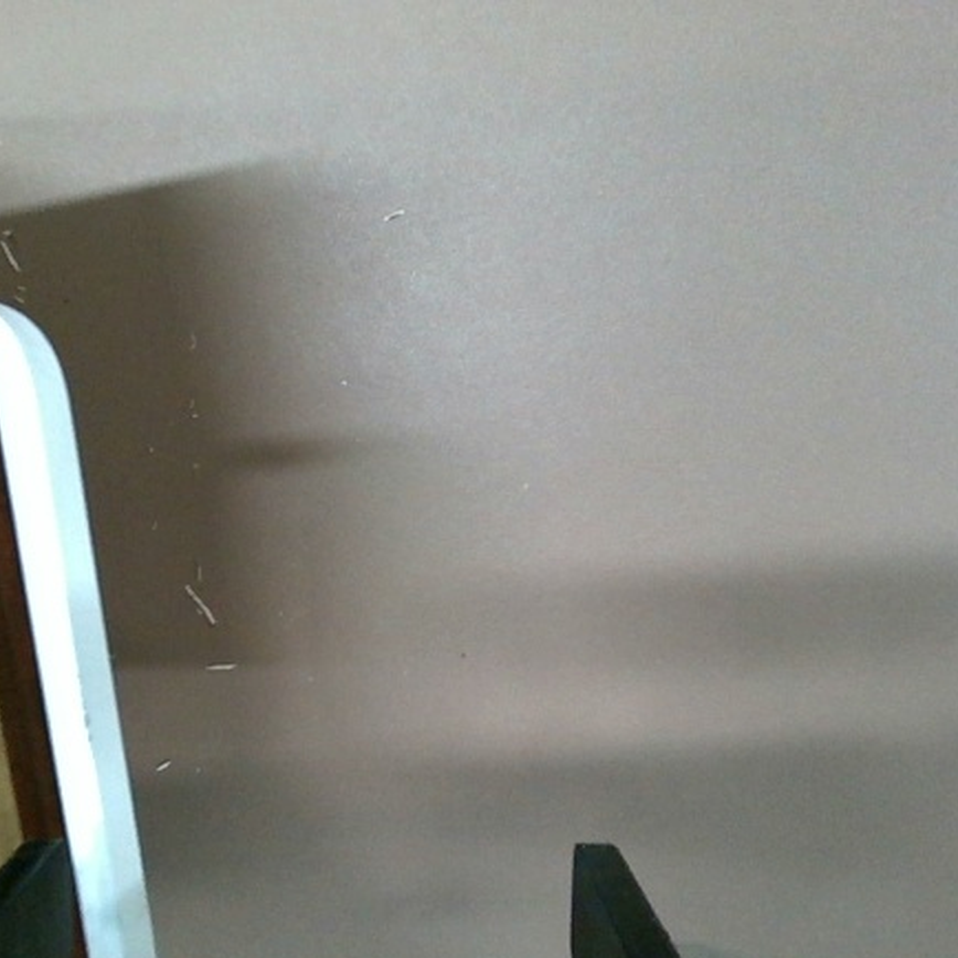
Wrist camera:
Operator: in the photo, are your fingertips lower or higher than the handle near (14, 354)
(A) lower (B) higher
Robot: A
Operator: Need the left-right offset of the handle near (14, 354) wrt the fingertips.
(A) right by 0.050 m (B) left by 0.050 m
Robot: B
